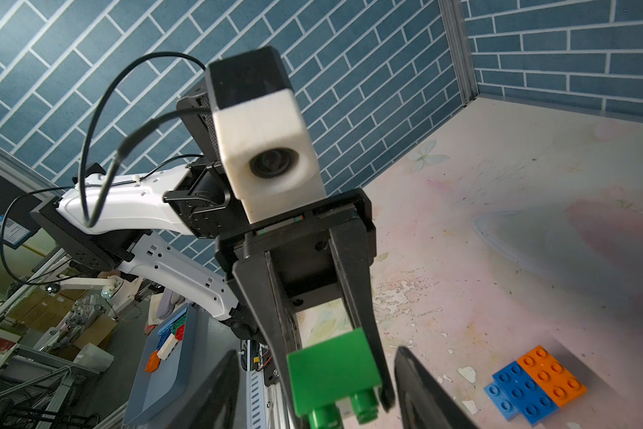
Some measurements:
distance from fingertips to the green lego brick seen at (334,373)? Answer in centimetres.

About 1.4 centimetres.

